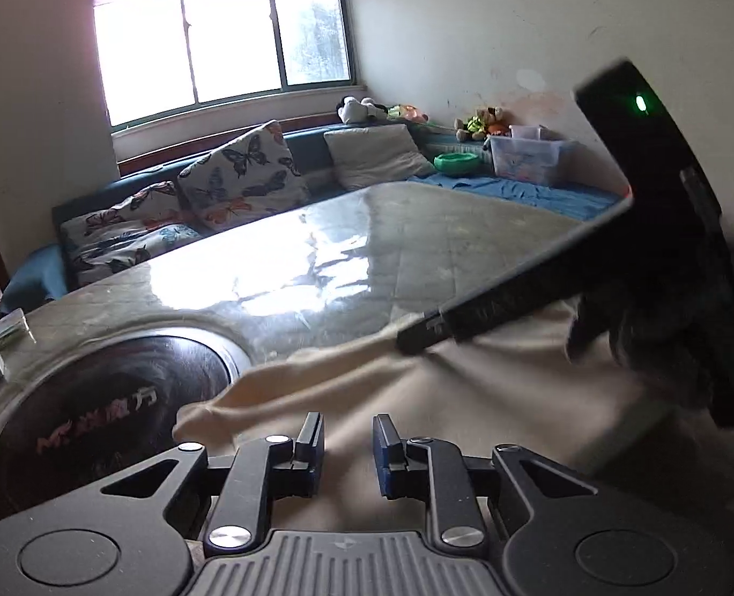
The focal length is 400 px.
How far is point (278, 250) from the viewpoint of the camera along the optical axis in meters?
0.49

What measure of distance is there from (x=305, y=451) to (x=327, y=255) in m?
0.36

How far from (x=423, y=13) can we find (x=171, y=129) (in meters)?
1.91

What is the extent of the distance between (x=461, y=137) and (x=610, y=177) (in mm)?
942

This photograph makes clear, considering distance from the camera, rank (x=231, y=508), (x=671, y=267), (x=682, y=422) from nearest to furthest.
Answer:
(x=231, y=508), (x=671, y=267), (x=682, y=422)

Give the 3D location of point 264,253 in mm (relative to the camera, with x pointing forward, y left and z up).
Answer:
(489, 129, 57)

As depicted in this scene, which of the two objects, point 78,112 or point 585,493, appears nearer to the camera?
point 585,493

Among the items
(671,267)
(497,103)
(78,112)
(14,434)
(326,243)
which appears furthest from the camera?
(497,103)

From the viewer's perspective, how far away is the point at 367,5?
258.3cm

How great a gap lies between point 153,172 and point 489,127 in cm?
191.4

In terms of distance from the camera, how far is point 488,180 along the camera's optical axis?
2039 millimetres

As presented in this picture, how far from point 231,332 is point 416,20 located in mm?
2871

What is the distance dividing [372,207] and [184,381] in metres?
0.42

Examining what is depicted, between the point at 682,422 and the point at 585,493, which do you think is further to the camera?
the point at 682,422

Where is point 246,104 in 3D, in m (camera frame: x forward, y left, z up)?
(2.545, 0.847, 1.413)

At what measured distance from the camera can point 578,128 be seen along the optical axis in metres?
1.81

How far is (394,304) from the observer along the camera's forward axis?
13.33 inches

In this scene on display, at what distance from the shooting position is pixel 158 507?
60 millimetres

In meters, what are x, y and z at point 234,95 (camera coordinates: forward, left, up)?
(2.587, 0.962, 1.533)

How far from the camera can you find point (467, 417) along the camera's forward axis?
18.0 centimetres

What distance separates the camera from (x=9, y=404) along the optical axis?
252 millimetres

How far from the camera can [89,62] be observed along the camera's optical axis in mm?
1383

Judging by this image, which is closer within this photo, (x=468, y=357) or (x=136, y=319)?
(x=468, y=357)
